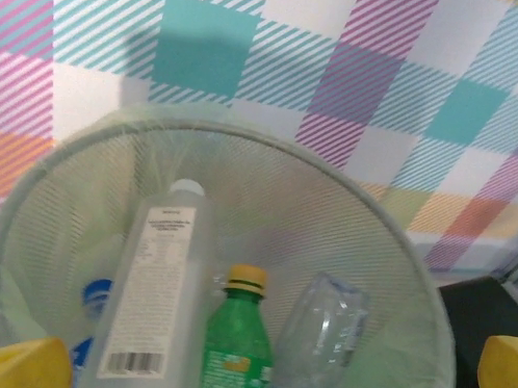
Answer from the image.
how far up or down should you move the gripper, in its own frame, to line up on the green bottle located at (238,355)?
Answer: down 13.2 cm
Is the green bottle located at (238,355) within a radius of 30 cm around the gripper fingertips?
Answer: yes
